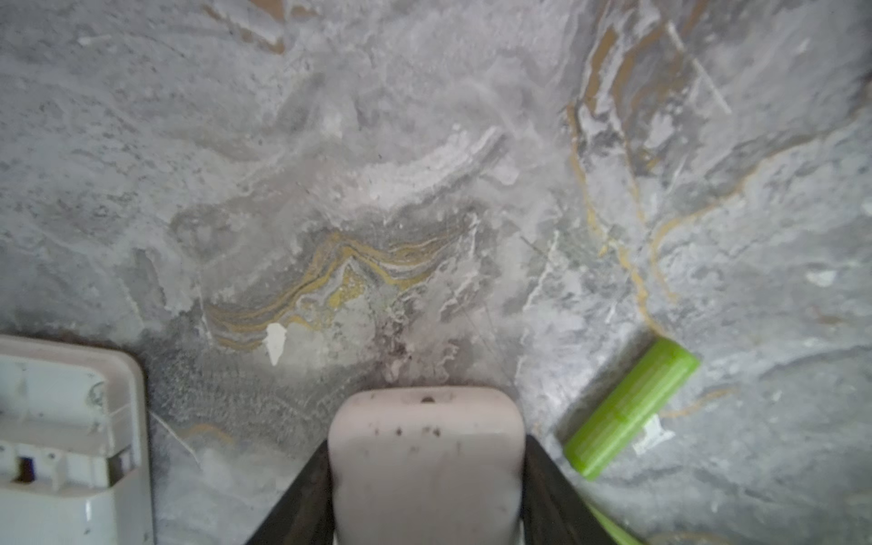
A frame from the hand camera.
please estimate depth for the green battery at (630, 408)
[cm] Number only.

8.3

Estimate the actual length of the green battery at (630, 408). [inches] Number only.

1.7

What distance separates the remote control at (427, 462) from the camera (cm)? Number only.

7.8

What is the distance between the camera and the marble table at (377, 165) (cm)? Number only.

8.6

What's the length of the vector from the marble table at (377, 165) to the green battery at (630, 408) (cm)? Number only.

9.4

